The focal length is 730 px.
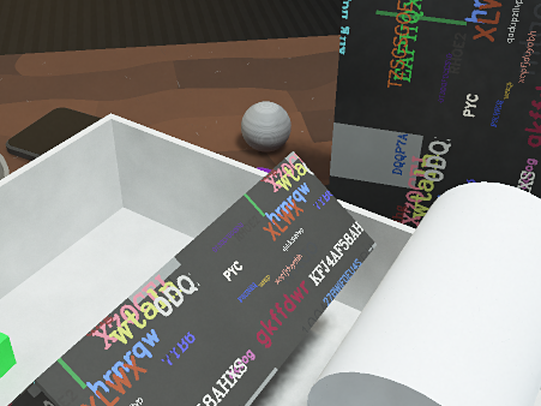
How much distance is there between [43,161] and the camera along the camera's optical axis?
436 millimetres

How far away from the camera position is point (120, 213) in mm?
512

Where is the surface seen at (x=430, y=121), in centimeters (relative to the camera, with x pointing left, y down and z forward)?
(-9.0, -4.6, 40.5)

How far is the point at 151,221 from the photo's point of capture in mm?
505

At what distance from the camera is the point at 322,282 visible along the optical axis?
0.335m

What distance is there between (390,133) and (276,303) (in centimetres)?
14.7

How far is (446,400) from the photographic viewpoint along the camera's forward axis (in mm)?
222

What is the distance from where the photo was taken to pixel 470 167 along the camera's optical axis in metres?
0.416

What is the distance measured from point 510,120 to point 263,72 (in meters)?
0.342

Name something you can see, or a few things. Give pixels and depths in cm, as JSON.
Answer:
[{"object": "ball", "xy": [265, 126], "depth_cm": 55.8}, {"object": "box", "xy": [502, 69], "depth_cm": 37.6}]

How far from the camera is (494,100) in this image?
1.272ft

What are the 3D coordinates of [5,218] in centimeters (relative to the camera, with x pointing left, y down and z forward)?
(15.2, 0.9, 42.5)

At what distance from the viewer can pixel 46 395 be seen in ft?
0.820
